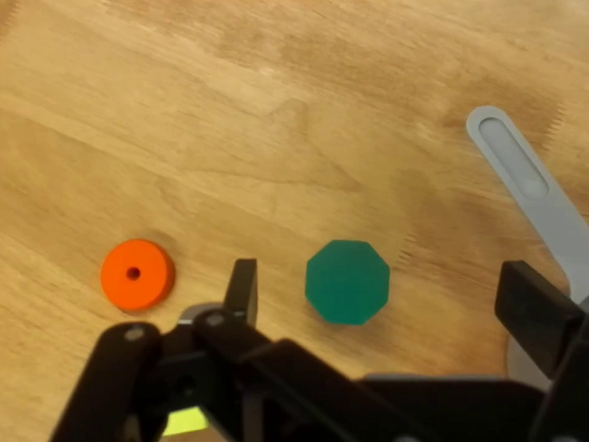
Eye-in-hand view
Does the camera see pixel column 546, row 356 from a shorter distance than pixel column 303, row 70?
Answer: yes
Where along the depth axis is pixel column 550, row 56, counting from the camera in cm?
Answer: 25.7 cm
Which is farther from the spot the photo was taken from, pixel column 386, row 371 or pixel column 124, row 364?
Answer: pixel column 386, row 371
